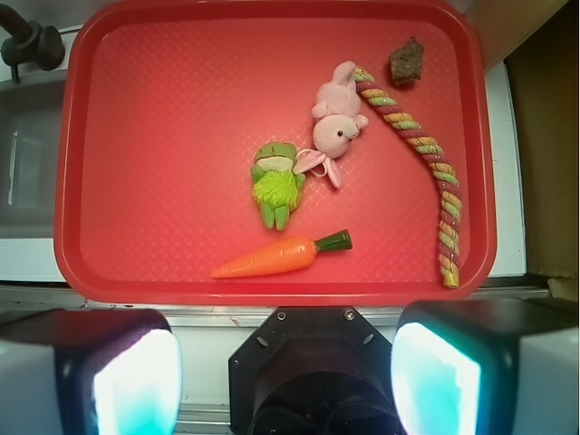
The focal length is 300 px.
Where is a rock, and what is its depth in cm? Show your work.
Pixel: (407, 62)
Opposite edges: (390, 63), (423, 59)
Span in the image = √((423 - 390)² + (63 - 59)²) = 33 px
True span ≈ 3.2 cm
Distance from the camera = focal length × true span / span in the image = 300 × 3.2 / 33 = 29.1 cm
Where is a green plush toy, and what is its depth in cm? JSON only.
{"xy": [278, 181], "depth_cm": 25.5}
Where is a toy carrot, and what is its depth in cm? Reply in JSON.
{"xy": [276, 256], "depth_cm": 25.9}
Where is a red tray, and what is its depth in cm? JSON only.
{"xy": [164, 136], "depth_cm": 28.9}
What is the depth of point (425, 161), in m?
0.280
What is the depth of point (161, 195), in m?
0.284
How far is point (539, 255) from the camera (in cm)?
26.7
